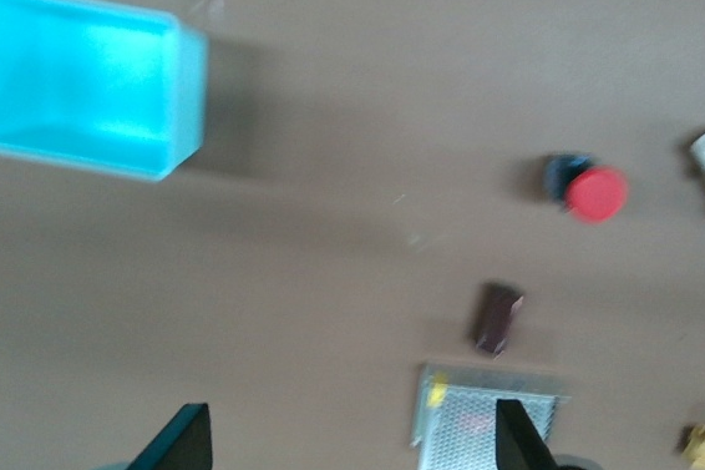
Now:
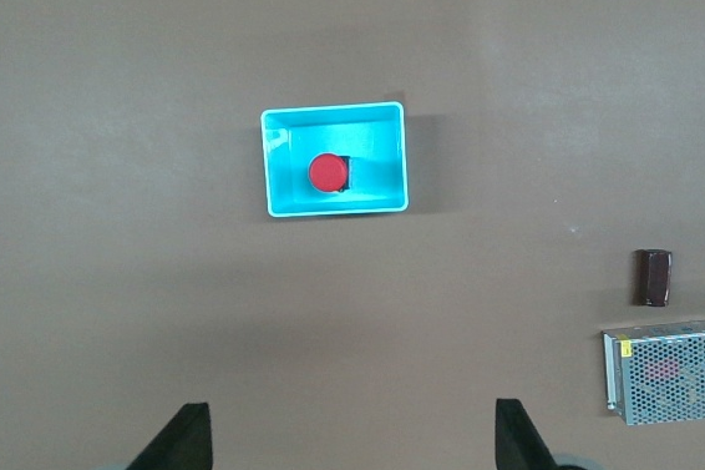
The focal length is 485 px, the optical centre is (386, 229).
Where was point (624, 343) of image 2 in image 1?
[440, 386]
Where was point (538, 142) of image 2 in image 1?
[391, 117]
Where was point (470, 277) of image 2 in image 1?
[273, 269]
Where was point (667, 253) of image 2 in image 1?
[518, 294]
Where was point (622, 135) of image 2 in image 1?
[503, 133]
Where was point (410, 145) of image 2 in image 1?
[216, 80]
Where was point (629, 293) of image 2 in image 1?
[464, 328]
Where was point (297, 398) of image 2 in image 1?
[45, 364]
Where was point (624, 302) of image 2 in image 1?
[457, 336]
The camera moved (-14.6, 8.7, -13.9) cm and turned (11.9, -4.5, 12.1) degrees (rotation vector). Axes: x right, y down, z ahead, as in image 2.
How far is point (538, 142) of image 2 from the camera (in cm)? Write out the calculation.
Same point in image 1: (391, 117)
Lens distortion: small
Corrected for the turn = (391, 117) rotated by (-11.9, 4.5, -12.1) degrees = (416, 216)
Shift in x = 416 - 538 = -122 px
Pixels from centre = 416 - 386 = 30 px
Depth = (focal length * move right - pixels from centre * move ahead) / shift = (485 * (-14.6) - 30 * (-13.9)) / (-122) = (-7081 - (-417)) / (-122) = -6664 / (-122) = 54.6 cm
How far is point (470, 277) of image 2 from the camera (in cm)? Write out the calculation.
Same point in image 1: (273, 269)
Lens distortion: small
Corrected for the turn = (273, 269) rotated by (-11.9, 4.5, -12.1) degrees = (330, 392)
Shift in x = 330 - 470 = -140 px
Pixels from centre = 330 - 386 = -56 px
Depth = (focal length * move right - pixels from centre * move ahead) / shift = (485 * (-14.6) - (-56) * (-13.9)) / (-140) = (-7081 - 778.4) / (-140) = -7859.4 / (-140) = 56.1 cm
